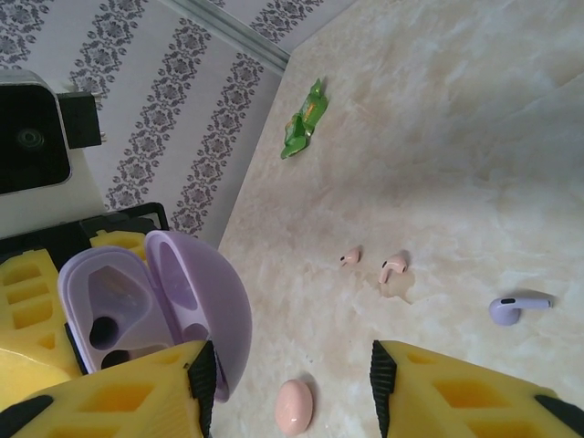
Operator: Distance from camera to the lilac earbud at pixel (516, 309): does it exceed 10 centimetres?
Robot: yes
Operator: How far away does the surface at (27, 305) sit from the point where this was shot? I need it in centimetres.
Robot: 10.9 centimetres
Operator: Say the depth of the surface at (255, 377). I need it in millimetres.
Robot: 448 millimetres
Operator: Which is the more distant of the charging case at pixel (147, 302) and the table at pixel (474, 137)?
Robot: the table
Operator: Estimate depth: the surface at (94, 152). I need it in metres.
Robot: 0.693 metres
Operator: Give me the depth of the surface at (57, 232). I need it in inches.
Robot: 6.0 inches
